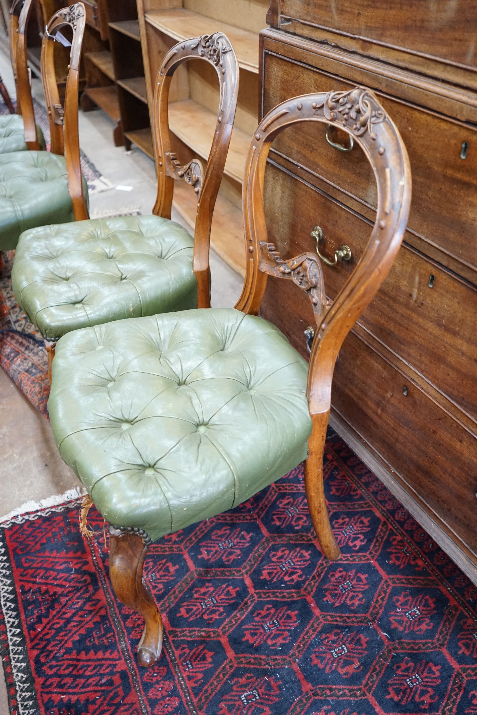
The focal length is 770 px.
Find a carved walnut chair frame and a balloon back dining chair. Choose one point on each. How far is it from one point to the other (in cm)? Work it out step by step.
Carved walnut chair frame: pixel (310, 280), depth ≈ 106.6 cm
Balloon back dining chair: pixel (219, 375), depth ≈ 111.5 cm
Gap across the image ≈ 18.2 cm
Depth gap = 111.5 - 106.6 = 4.9 cm
Total distance = √(gap across the image² + depth gap²) = √(18.2² + 4.9²) = 18.8 cm
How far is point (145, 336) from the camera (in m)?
1.18
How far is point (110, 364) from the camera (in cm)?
112.4
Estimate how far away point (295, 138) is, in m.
1.19
